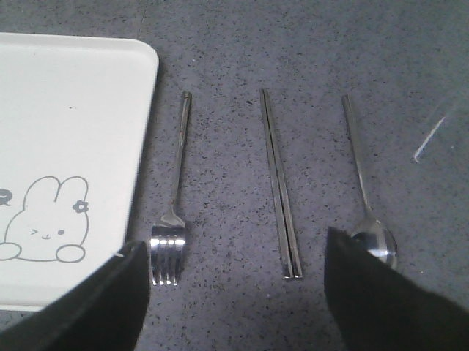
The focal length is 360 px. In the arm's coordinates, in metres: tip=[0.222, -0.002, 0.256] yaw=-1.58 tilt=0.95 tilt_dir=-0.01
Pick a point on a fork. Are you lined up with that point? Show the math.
Fork: pixel (170, 230)
Going straight down, the gripper lands at: (243, 340)
Gap right in the picture ≈ -0.054 m
Gap up in the picture ≈ 0.076 m
Picture right, in the arm's axes = (cos(yaw), sin(yaw)) = (cos(-1.58), sin(-1.58)) = (-0.009, -1.000)
Picture up, in the arm's axes = (-sin(yaw), cos(yaw)) = (1.000, -0.009)
Move = gap right × picture right + gap up × picture up = -0.054 × (-0.009, -1.000) + 0.076 × (1.000, -0.009) = (0.076, 0.053) m
New position = tip + move = (0.222, -0.002) + (0.076, 0.053) = (0.298, 0.051) m
Length of the move = √(0.076² + 0.053²) = 0.093 m
Lined up (within 0.02 m)? 0.093 ≥ 0.02, so no
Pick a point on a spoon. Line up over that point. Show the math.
Spoon: pixel (370, 233)
Going straight down, the gripper lands at: (243, 340)
Gap right in the picture ≈ 0.099 m
Gap up in the picture ≈ 0.074 m
Picture right, in the arm's axes = (cos(yaw), sin(yaw)) = (cos(-1.58), sin(-1.58)) = (-0.009, -1.000)
Picture up, in the arm's axes = (-sin(yaw), cos(yaw)) = (1.000, -0.009)
Move = gap right × picture right + gap up × picture up = 0.099 × (-0.009, -1.000) + 0.074 × (1.000, -0.009) = (0.073, -0.100) m
New position = tip + move = (0.222, -0.002) + (0.073, -0.100) = (0.295, -0.102) m
Length of the move = √(0.073² + (-0.100)²) = 0.124 m
Lined up before the move (within 0.02 m)? 0.124 ≥ 0.02, so no
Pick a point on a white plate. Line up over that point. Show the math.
White plate: pixel (75, 93)
Going straight down, the gripper lands at: (243, 340)
Gap right in the picture ≈ -0.156 m
Gap up in the picture ≈ 0.216 m
Picture right, in the arm's axes = (cos(yaw), sin(yaw)) = (cos(-1.58), sin(-1.58)) = (-0.009, -1.000)
Picture up, in the arm's axes = (-sin(yaw), cos(yaw)) = (1.000, -0.009)
Move = gap right × picture right + gap up × picture up = -0.156 × (-0.009, -1.000) + 0.216 × (1.000, -0.009) = (0.217, 0.154) m
New position = tip + move = (0.222, -0.002) + (0.217, 0.154) = (0.439, 0.152) m
Length of the move = √(0.217² + 0.154²) = 0.266 m
Lined up before the move (within 0.02 m)? 0.266 ≥ 0.02, so no
